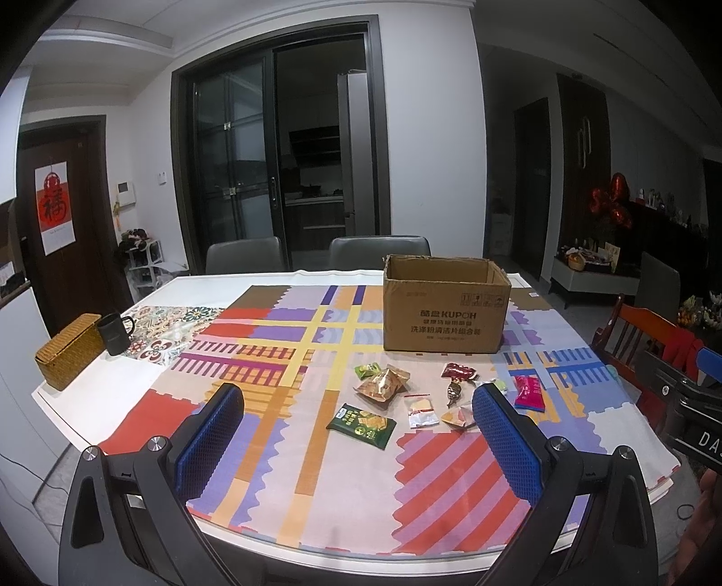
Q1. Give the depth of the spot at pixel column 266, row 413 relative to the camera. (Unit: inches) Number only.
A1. 16

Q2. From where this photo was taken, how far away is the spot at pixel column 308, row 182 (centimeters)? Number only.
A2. 373

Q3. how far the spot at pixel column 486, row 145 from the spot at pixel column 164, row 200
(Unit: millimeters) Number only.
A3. 2351

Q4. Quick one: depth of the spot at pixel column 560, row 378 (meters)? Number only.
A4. 0.41

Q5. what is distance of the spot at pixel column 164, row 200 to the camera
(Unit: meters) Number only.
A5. 1.70

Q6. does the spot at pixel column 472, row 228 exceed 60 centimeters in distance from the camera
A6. yes

